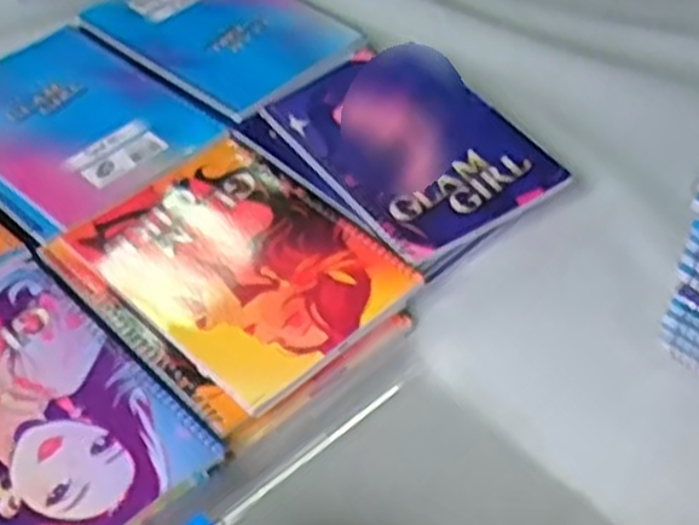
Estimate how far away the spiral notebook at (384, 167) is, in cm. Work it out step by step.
Edge pixels: (239, 127), (570, 178)
Real size ≈ 24.9 cm
Size in pixels = sqrt((570 - 239)^2 + (178 - 127)^2) = 335 px
Focal length ≈ 950 px
Distance from the camera = focal length * real size / size in pixels = 950 * 24.9 / 335 = 70.6 cm
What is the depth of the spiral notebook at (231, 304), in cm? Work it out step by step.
Edge pixels: (148, 185), (326, 363)
Real size ≈ 16.6 cm
Size in pixels = sqrt((326 - 148)^2 + (363 - 185)^2) = 252 px
Distance from the camera = focal length * real size / size in pixels = 950 * 16.6 / 252 = 62.6 cm
